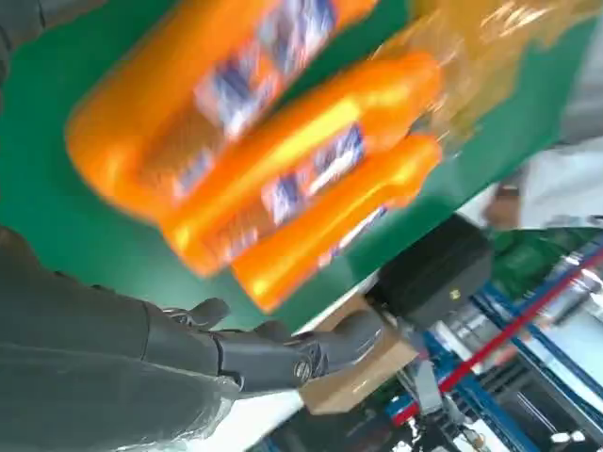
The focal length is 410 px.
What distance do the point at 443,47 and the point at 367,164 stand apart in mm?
125

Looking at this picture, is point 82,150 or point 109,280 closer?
point 82,150

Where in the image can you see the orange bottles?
(291, 179)

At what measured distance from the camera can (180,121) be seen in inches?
9.23

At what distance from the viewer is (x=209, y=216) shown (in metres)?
0.310

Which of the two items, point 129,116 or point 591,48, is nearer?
point 129,116

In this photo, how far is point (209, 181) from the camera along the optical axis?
30.7cm

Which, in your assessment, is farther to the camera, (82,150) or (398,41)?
(398,41)

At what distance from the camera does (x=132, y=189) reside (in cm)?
24.4

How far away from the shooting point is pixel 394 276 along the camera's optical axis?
30.49 inches

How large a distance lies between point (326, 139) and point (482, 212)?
648 mm

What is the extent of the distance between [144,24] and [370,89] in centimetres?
17.8

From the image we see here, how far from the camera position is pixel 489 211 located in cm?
85.6

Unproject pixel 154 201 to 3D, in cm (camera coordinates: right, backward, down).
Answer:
(-9.6, -25.9, -1.6)

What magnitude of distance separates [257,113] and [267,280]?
0.693ft

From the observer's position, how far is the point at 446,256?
29.62 inches

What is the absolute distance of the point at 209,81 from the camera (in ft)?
0.753

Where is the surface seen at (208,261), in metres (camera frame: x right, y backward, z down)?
(-0.076, -0.329, 0.029)
